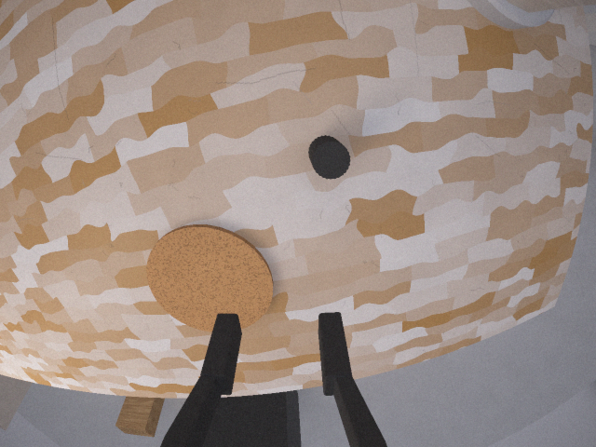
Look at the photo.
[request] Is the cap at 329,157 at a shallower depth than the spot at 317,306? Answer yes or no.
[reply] Yes
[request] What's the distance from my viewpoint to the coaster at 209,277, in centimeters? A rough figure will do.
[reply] Around 19 centimeters.
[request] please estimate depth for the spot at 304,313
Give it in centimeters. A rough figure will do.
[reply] Approximately 21 centimeters.
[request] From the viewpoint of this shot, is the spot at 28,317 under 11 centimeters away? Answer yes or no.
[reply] No
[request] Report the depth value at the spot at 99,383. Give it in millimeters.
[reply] Estimated at 256 millimeters.
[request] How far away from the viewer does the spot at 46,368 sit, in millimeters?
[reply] Roughly 252 millimeters from the viewpoint.
